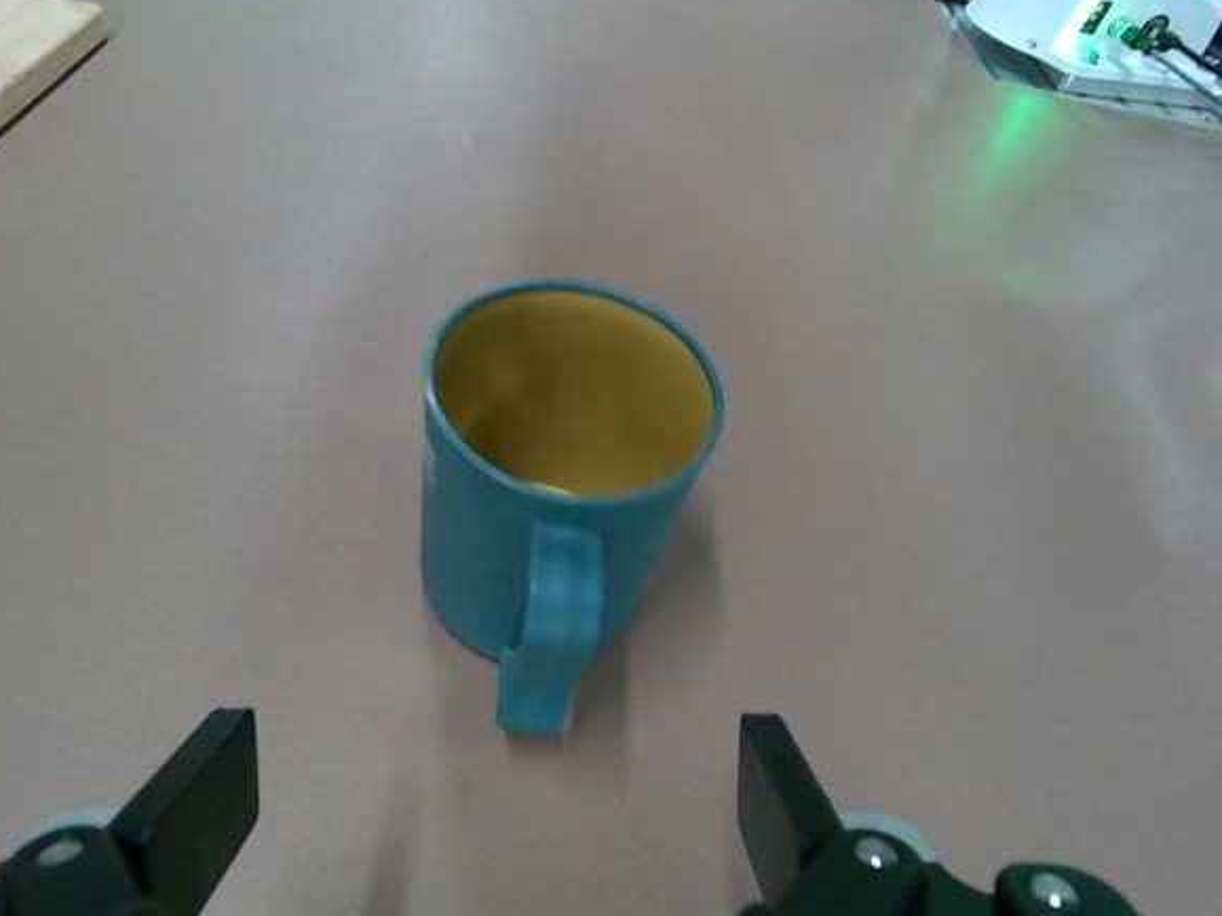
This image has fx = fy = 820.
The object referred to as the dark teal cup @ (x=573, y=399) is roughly 117 mm long.
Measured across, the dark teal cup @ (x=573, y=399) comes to 70 mm.
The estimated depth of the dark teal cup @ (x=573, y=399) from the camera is 263 mm.
